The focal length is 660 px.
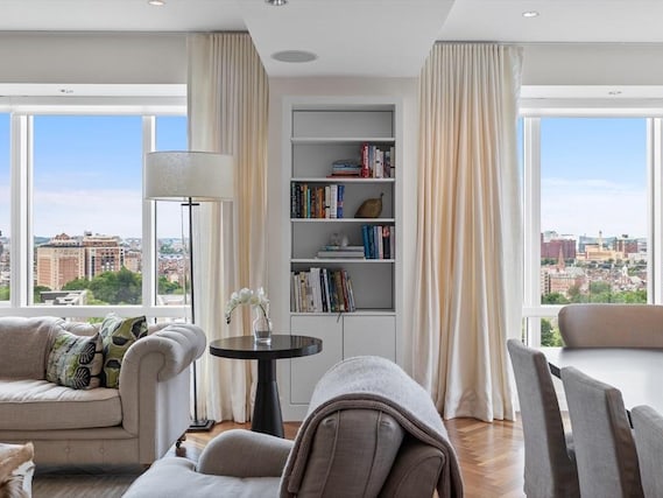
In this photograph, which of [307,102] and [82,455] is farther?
[307,102]

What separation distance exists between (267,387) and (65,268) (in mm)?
2458

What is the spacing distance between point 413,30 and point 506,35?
50.7 inches

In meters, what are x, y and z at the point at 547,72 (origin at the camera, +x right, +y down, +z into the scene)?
(1.61, -1.31, 4.93)

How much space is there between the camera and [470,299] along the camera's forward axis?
4871 mm

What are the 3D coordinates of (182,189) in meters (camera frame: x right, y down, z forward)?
(-0.93, -0.37, 4.14)

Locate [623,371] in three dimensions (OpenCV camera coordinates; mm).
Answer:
(1169, 489, 2629)

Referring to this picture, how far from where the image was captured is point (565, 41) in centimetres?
488

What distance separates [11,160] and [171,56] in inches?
64.1

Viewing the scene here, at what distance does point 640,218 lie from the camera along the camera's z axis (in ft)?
17.8

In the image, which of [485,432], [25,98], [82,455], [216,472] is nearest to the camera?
[216,472]

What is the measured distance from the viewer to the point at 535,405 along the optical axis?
2.35 metres

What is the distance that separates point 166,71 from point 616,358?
3.62 metres

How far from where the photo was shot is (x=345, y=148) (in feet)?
16.2

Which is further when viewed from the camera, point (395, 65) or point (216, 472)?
point (395, 65)

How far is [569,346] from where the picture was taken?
10.8 ft

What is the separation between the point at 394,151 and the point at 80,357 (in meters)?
2.47

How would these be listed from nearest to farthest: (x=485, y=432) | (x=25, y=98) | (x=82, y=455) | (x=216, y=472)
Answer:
1. (x=216, y=472)
2. (x=82, y=455)
3. (x=485, y=432)
4. (x=25, y=98)

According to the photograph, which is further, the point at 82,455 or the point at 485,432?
the point at 485,432

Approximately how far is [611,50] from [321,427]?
4.43m

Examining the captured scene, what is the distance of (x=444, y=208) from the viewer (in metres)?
4.90

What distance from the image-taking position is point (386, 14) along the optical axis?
351 centimetres

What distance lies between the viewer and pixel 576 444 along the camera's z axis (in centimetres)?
205
